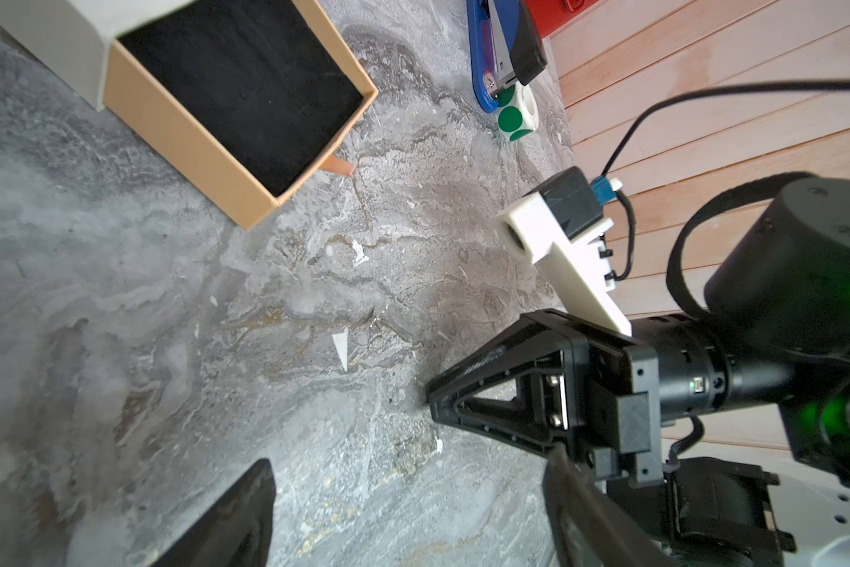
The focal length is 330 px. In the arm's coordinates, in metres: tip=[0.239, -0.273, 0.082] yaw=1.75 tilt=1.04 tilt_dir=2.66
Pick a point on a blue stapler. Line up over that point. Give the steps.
Blue stapler: at (506, 48)
Going straight down, the gripper lands at: (296, 441)
Error right in the image ~ 0.157 m
Error up in the image ~ 0.303 m
Image right, in the arm's axes = (cos(yaw), sin(yaw)) = (cos(1.75), sin(1.75)) = (-0.178, 0.984)
Image up, in the arm's axes = (-sin(yaw), cos(yaw)) = (-0.984, -0.178)
Move = error right * image right + error up * image up = 0.157 * (-0.178, 0.984) + 0.303 * (-0.984, -0.178) = (-0.326, 0.101) m
Target = tip + move = (0.239, -0.273) + (-0.326, 0.101) = (-0.087, -0.172) m
Distance to move = sqrt((-0.326)**2 + 0.101**2) = 0.341 m
Lined up before the move (within 0.02 m)? 0.341 >= 0.02, so no
